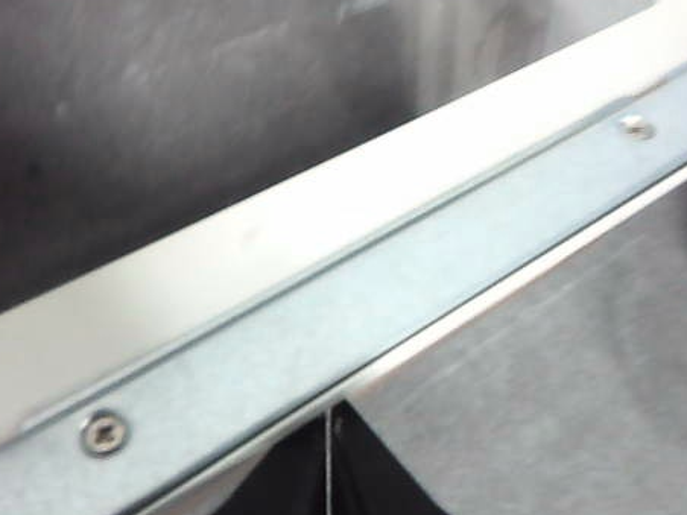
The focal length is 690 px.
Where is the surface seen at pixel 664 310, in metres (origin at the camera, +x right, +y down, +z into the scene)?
(0.115, 0.019, 0.251)

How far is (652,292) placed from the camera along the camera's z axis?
252mm

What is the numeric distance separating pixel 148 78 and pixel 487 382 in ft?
0.445

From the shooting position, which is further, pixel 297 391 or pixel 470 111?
pixel 470 111

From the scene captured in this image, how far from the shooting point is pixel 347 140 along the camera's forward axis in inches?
6.29

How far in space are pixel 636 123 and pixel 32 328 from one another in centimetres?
11.5

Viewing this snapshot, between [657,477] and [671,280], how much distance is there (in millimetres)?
71

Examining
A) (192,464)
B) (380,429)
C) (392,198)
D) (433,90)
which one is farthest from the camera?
(380,429)

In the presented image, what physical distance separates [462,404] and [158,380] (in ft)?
0.433

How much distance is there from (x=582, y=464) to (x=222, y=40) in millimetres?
169

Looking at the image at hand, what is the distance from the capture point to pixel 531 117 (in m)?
0.137

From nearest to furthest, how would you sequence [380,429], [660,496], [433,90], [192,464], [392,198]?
1. [192,464]
2. [392,198]
3. [433,90]
4. [380,429]
5. [660,496]

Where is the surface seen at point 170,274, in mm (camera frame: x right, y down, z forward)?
(-29, 3, 114)

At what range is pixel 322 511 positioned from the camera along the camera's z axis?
0.329 feet

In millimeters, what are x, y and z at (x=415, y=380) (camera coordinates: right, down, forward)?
(22, 38, 212)

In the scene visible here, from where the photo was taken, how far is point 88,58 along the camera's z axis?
17.4 centimetres

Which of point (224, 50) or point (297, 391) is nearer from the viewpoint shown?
point (297, 391)

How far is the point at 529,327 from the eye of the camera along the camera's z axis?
0.231 meters

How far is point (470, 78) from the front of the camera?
167 mm

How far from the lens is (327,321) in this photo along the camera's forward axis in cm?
11.1

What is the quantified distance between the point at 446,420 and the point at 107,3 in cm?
15.4

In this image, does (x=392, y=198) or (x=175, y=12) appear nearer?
(x=392, y=198)

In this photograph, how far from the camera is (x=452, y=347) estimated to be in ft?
0.721
